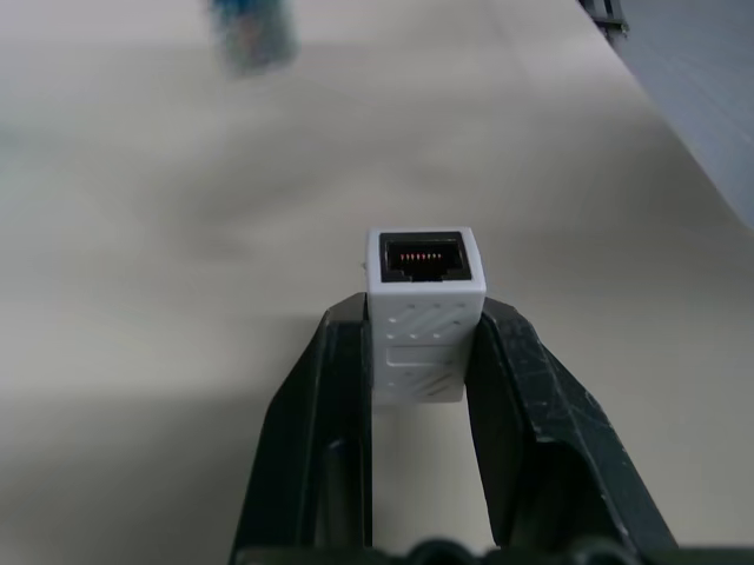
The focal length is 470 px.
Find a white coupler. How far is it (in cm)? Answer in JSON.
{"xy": [422, 310], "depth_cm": 8.2}
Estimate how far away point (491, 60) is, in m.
0.217
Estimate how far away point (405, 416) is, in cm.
9.9
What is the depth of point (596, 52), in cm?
22.8
